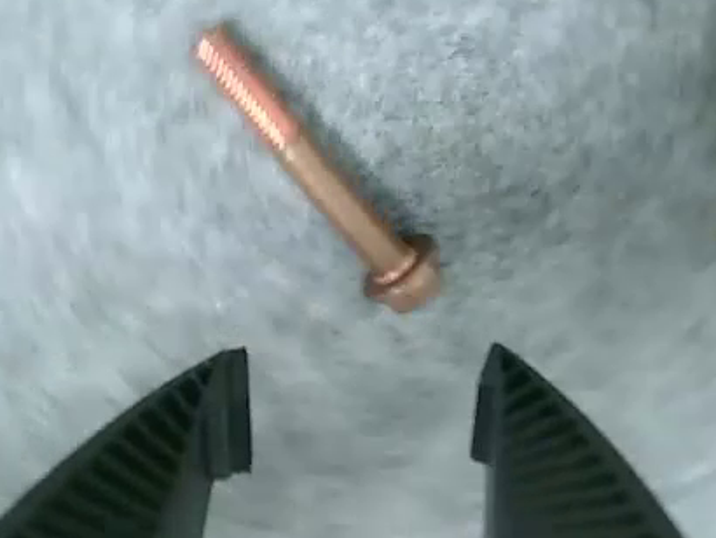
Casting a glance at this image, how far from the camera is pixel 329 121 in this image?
6.75 inches

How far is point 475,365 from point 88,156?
0.353 ft

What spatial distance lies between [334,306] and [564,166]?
0.06 metres

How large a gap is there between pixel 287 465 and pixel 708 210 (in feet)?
0.40

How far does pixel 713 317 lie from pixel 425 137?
8.8cm

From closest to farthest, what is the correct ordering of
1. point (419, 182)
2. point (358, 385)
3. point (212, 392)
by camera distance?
point (212, 392)
point (419, 182)
point (358, 385)

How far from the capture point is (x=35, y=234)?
17.7cm

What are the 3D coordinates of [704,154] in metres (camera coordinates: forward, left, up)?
(0.184, -0.078, 0.026)

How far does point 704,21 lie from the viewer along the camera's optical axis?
170 mm

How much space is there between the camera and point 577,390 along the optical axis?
211 millimetres

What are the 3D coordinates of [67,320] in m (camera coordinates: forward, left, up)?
(0.188, 0.071, -0.013)

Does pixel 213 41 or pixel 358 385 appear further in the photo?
pixel 358 385

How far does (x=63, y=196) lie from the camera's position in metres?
0.17

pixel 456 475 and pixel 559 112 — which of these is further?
pixel 456 475

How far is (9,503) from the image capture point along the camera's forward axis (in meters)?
0.21

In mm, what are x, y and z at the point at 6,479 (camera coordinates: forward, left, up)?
(207, 94, -56)

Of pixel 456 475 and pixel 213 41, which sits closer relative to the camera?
pixel 213 41

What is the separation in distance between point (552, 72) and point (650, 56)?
0.02 m

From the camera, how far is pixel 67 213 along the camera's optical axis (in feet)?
0.57

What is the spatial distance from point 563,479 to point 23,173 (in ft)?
0.42

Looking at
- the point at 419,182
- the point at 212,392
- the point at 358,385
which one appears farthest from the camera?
the point at 358,385

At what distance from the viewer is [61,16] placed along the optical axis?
156 mm

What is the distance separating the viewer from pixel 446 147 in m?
0.18
